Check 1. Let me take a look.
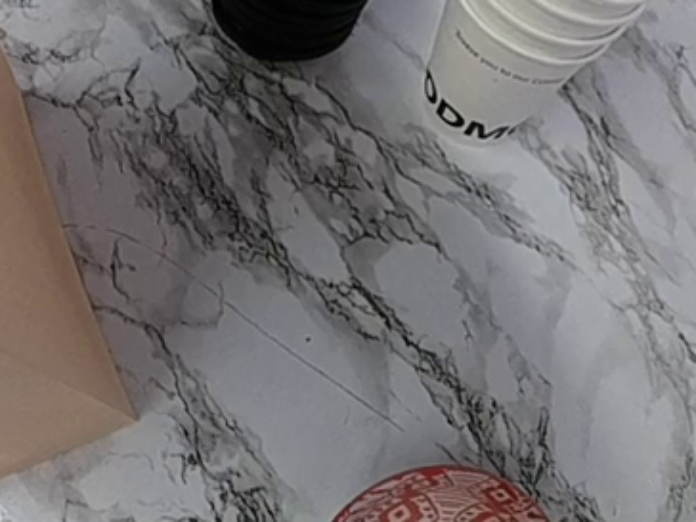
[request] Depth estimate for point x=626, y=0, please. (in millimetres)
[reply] 236mm
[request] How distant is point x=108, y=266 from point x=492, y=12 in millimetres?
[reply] 228mm
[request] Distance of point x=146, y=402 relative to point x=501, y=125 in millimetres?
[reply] 239mm
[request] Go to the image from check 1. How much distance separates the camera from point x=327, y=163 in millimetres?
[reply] 367mm
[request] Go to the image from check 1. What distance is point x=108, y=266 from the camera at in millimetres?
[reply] 329mm
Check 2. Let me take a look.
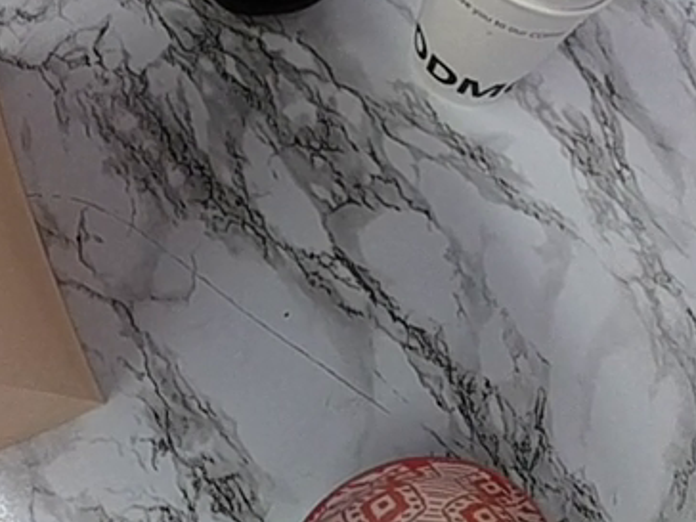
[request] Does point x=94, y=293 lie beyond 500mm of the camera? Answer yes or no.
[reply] No
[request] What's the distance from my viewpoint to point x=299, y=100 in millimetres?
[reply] 340mm
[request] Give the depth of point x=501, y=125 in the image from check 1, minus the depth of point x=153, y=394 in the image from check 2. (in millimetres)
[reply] 63mm
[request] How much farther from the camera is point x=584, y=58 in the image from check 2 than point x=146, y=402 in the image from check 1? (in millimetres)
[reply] 67mm
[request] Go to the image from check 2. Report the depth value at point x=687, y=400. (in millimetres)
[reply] 331mm
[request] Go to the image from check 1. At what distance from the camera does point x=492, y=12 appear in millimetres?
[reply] 272mm
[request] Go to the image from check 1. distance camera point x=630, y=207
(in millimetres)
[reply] 392mm
